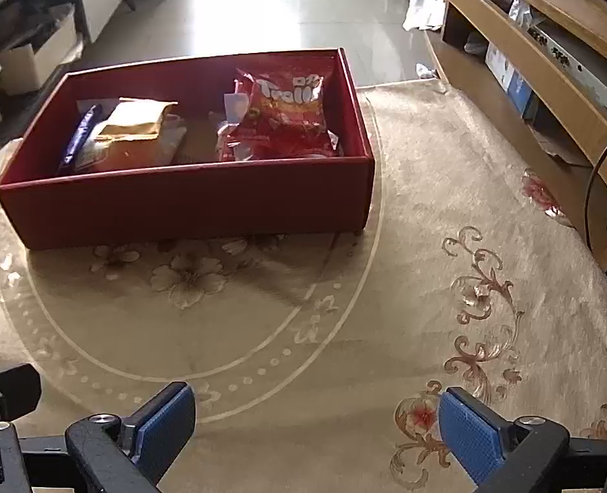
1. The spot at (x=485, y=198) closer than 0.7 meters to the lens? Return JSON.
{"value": true}
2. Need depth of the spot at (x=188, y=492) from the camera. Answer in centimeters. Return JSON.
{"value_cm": 24.1}
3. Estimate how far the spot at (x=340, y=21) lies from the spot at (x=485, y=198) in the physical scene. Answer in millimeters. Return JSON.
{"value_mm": 1183}
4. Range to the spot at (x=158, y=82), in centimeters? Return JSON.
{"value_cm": 44.5}
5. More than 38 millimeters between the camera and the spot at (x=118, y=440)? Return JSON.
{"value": true}
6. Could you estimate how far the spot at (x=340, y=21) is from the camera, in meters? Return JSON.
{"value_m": 1.381}
